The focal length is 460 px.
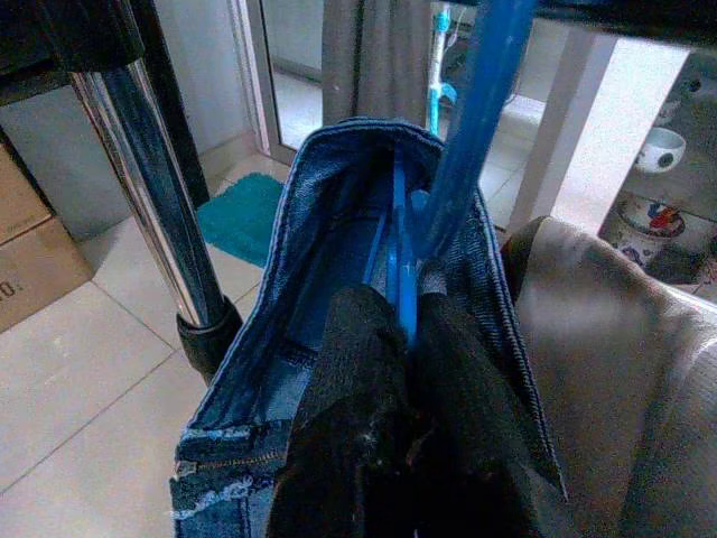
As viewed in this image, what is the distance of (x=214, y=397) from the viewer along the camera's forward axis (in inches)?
7.32

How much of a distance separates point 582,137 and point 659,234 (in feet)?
0.633

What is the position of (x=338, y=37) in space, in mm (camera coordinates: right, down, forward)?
(-40, -455, 911)

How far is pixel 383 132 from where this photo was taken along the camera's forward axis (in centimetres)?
12.9

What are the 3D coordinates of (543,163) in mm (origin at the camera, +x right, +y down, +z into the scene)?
(395, -216, 968)

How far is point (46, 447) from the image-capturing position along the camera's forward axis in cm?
91.0

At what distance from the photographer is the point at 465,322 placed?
81mm

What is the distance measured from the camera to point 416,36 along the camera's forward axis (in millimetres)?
831

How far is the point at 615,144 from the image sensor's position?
0.518m

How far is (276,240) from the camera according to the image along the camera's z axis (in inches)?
6.20

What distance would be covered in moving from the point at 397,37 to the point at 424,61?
0.216 feet

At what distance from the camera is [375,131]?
12.9cm

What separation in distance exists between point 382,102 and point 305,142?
855mm

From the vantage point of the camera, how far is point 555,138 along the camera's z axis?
3.029 ft

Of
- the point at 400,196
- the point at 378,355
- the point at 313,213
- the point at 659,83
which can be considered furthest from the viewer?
the point at 659,83

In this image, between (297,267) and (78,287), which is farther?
(78,287)

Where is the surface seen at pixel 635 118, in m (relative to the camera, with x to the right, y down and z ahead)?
(0.299, -0.158, 0.489)

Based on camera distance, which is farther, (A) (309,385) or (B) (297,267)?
(B) (297,267)

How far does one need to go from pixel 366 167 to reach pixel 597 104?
0.464 metres

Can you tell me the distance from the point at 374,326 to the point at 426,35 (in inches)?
34.81

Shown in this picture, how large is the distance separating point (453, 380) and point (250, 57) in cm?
148.3

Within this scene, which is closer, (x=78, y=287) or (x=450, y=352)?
(x=450, y=352)

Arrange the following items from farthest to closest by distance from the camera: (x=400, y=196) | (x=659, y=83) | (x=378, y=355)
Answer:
1. (x=659, y=83)
2. (x=400, y=196)
3. (x=378, y=355)
